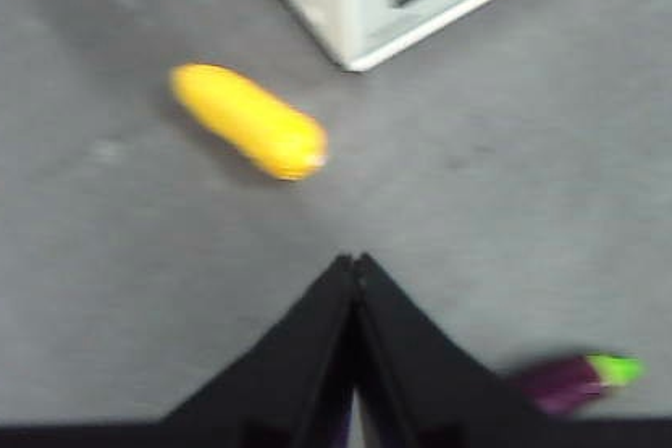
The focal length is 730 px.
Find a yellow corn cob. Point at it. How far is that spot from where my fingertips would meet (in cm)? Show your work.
Where the fingertips would meet: at (358, 306), depth ≈ 12.3 cm
Yellow corn cob: at (281, 138), depth ≈ 51.9 cm
Forward = object depth − fingertip depth = 51.9 − 12.3 = 39.6 cm
Right of the fingertips ≈ -5.1 cm
Down from the fingertips ≈ -2.4 cm
Distance = √(forward² + right² + down²) = √(39.6² + (-5.1)² + (-2.4)²) = 40.0 cm
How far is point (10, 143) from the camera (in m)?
0.571
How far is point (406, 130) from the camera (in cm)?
56.4
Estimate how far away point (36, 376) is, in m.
0.480
